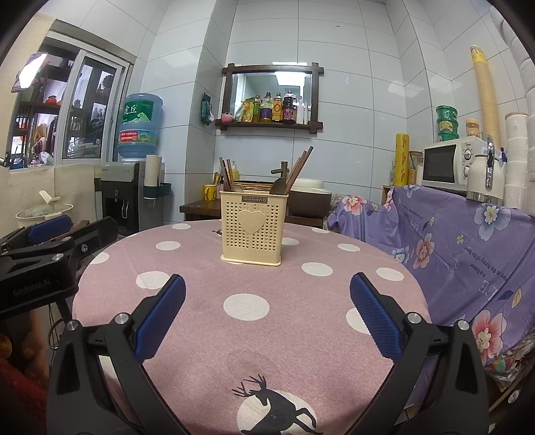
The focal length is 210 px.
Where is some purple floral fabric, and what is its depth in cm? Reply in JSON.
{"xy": [430, 231], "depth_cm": 66.5}
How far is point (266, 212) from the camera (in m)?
0.41
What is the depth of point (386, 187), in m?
1.26
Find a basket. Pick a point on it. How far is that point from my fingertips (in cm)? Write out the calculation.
Where the fingertips would meet: at (269, 273), depth: about 12.9 cm
Basket: at (251, 216), depth: about 41.8 cm
Forward = object depth - fingertip depth = 41.8 - 12.9 = 28.9 cm
Right of the fingertips: about -3.3 cm
Down from the fingertips: about -3.6 cm
Straight-line distance = sqrt(forward^2 + right^2 + down^2) = sqrt(28.9^2 + (-3.3)^2 + (-3.6)^2) = 29.3 cm
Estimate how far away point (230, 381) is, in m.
0.15
